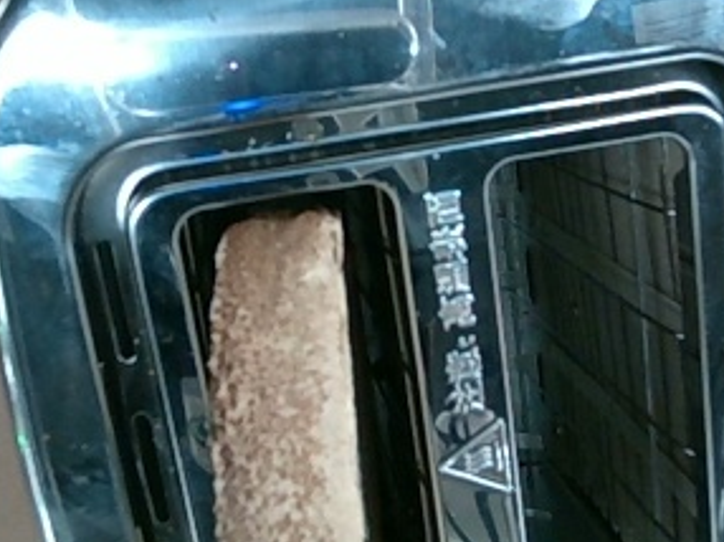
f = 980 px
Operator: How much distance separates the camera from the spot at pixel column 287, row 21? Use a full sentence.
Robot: Looking through the camera, the spot at pixel column 287, row 21 is about 0.151m away.
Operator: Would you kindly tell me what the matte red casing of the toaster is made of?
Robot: The toaster's casing isn't matte red; it is shiny and silvery, and looks like metal.
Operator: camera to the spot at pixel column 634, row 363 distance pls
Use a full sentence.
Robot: From the lens, the spot at pixel column 634, row 363 is about 0.219m away.
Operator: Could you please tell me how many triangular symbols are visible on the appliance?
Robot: There is one triangular symbol visible.
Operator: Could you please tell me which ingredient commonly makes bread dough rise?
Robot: Yeast.
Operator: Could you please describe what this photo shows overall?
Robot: This is a close view, looking down at the top of a shiny metallic toaster with two slots in view. A piece of bread with a browned, speckled surface sits in the left slot, while wire racks can be seen inside the right one. Between the slots there are raised characters and a triangular warning symbol.
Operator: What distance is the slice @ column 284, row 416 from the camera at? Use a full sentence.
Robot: The z-distance from the camera to the slice @ column 284, row 416 is 0.130m.
